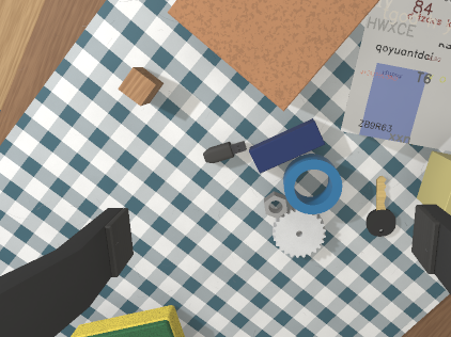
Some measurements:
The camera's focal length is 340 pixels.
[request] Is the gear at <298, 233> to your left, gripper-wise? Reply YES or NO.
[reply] NO
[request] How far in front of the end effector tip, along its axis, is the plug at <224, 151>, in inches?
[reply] 6.2
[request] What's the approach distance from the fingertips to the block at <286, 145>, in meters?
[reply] 0.153
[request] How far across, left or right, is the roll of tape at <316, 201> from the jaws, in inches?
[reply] right: 1.6
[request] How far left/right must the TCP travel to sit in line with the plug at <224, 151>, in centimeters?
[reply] left: 4.0
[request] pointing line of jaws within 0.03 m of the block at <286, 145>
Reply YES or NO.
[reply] YES
